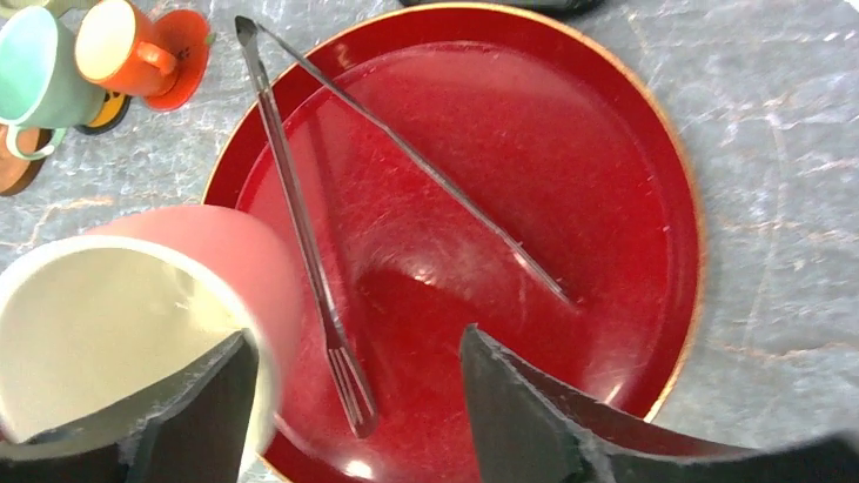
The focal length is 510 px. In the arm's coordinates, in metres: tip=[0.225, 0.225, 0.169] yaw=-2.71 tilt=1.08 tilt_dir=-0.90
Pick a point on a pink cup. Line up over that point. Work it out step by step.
Pink cup: at (126, 296)
Spot straight below the gripper: (471, 349)
Gap right in the picture ≈ -0.083 m
Gap up in the picture ≈ 0.015 m
Picture right, in the arm's axes = (cos(yaw), sin(yaw)) = (cos(-2.71), sin(-2.71)) = (-0.908, -0.418)
Picture up, in the arm's axes = (-sin(yaw), cos(yaw)) = (0.418, -0.908)
Move = gap right × picture right + gap up × picture up = -0.083 × (-0.908, -0.418) + 0.015 × (0.418, -0.908) = (0.082, 0.021) m
Target = tip + move = (0.225, 0.225) + (0.082, 0.021) = (0.307, 0.246) m
Length of the move = √(0.082² + 0.021²) = 0.085 m
Lined up before moving (within 0.02 m)? 0.085 ≥ 0.02, so no
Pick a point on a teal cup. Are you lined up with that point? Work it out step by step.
Teal cup: at (39, 94)
Spot straight below the gripper: (471, 349)
Gap right in the picture ≈ -0.334 m
Gap up in the picture ≈ 0.205 m
Picture right, in the arm's axes = (cos(yaw), sin(yaw)) = (cos(-2.71), sin(-2.71)) = (-0.908, -0.418)
Picture up, in the arm's axes = (-sin(yaw), cos(yaw)) = (0.418, -0.908)
Move = gap right × picture right + gap up × picture up = -0.334 × (-0.908, -0.418) + 0.205 × (0.418, -0.908) = (0.389, -0.047) m
Target = tip + move = (0.225, 0.225) + (0.389, -0.047) = (0.614, 0.178) m
Length of the move = √(0.389² + (-0.047)²) = 0.392 m
Lined up (within 0.02 m)? 0.392 ≥ 0.02, so no
